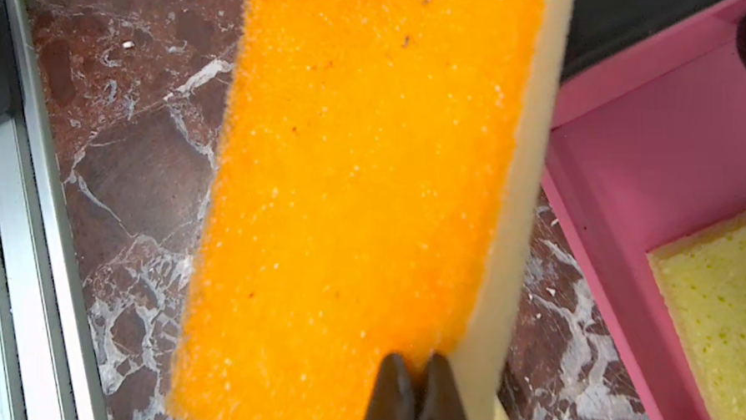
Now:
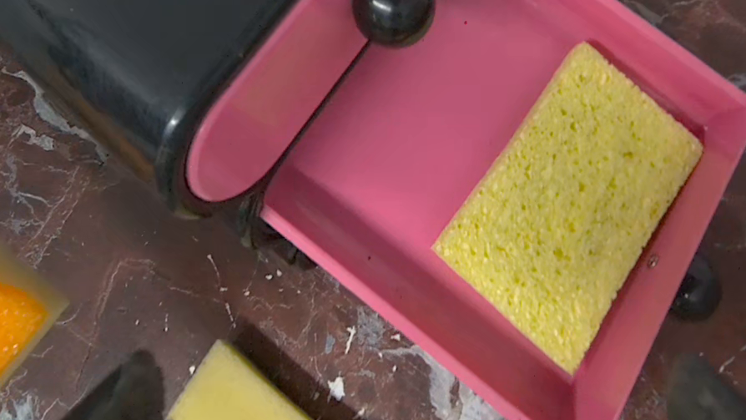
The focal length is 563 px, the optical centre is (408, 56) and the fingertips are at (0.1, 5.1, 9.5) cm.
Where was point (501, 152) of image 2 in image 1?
out of view
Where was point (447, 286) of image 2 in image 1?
[643, 294]
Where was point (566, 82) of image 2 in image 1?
out of view
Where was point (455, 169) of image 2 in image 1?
[705, 200]
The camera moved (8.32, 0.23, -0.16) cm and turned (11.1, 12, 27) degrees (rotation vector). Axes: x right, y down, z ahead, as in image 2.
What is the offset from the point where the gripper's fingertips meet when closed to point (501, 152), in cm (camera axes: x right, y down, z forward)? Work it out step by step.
Match in image 1: out of view, so can't triangulate
Estimated depth ≈ 27.5 cm
Right of the camera ≈ 4.5 cm
Down from the camera ≈ 4.4 cm
From the fingertips = (right, down, depth) − fingertips = (4.5, 4.4, 27.5) − (0.1, 5.1, 9.5) = (4.4, -0.7, 18.0) cm
Between the fingers? no
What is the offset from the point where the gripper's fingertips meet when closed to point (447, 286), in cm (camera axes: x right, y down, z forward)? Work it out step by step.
Match in image 1: (643, 294)
Lens distortion: small
With the camera's turn undone = (643, 294) rotated by (-11.1, -12, -27) degrees = (636, 293)
Parallax in x = 636 − 447 = 189 px
Pixels from centre = 636 − 408 = 228 px
Depth = (focal length × move right − pixels from centre × move ahead) ÷ parallax = (563 × 8.32 − 228 × (-0.16)) ÷ 189 = (4684.16 − (-36.48)) ÷ 189 = 4720.64 ÷ 189 = 25.0 cm
Right of the camera ≈ 1.7 cm
Down from the camera ≈ 9.5 cm
From the fingertips = (right, down, depth) − fingertips = (1.7, 9.5, 25.0) − (0.1, 5.1, 9.5) = (1.6, 4.4, 15.5) cm
Between the fingers? no
